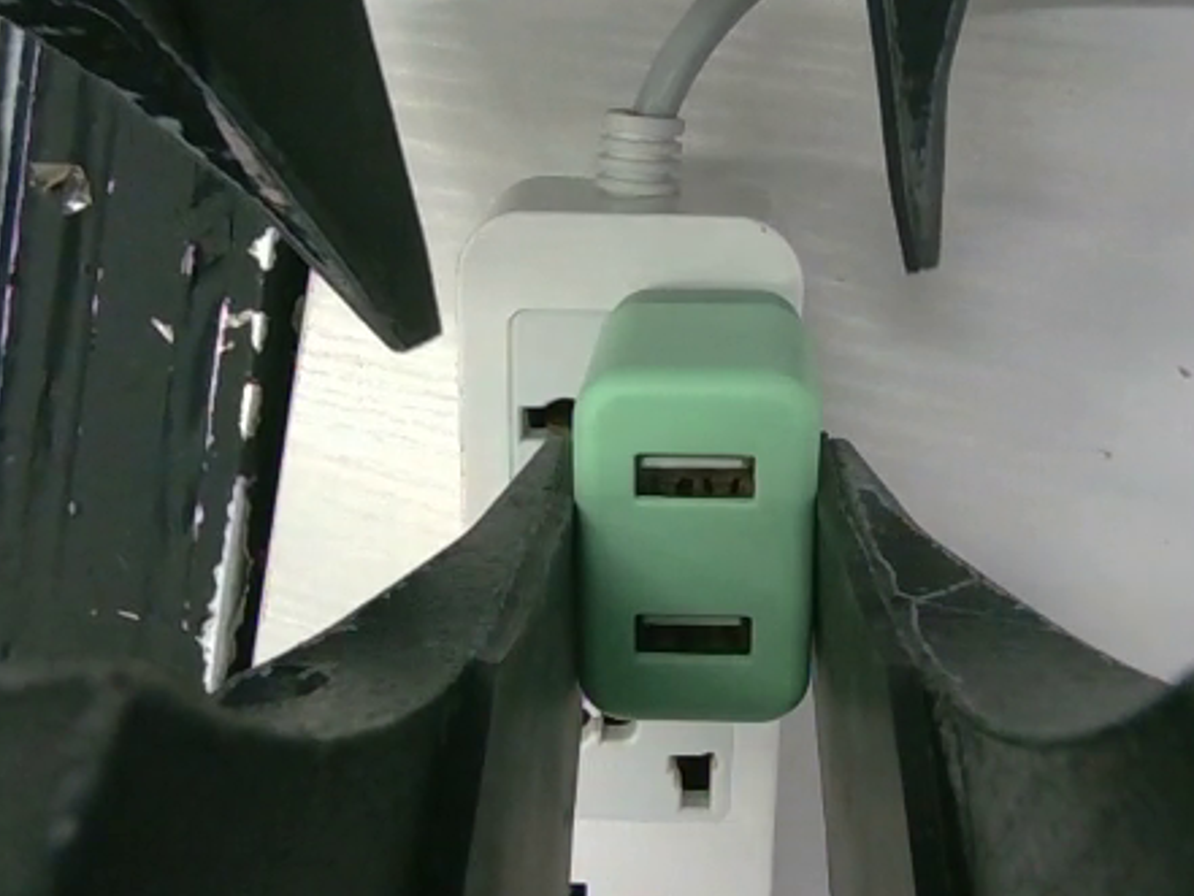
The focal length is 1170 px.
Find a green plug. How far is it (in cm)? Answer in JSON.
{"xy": [694, 423], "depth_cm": 12.0}
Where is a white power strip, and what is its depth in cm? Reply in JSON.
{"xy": [575, 247], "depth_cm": 16.2}
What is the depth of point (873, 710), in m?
0.081
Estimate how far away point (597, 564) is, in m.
0.123
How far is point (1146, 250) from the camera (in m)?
0.215
